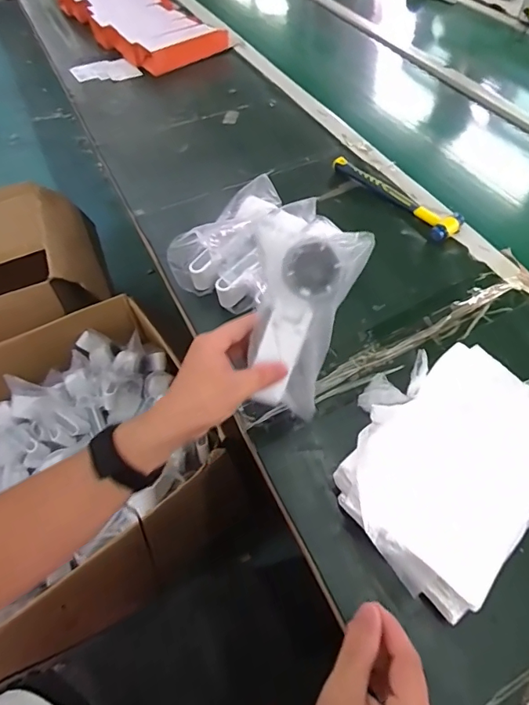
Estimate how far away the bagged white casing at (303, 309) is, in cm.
44.5
